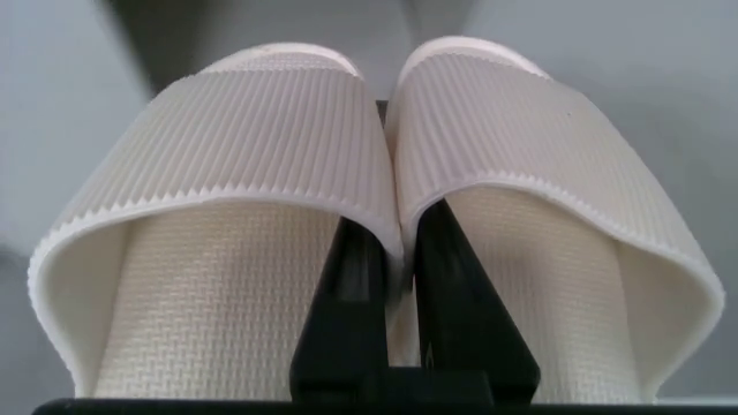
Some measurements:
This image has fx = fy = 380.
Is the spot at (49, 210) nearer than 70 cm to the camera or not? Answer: yes
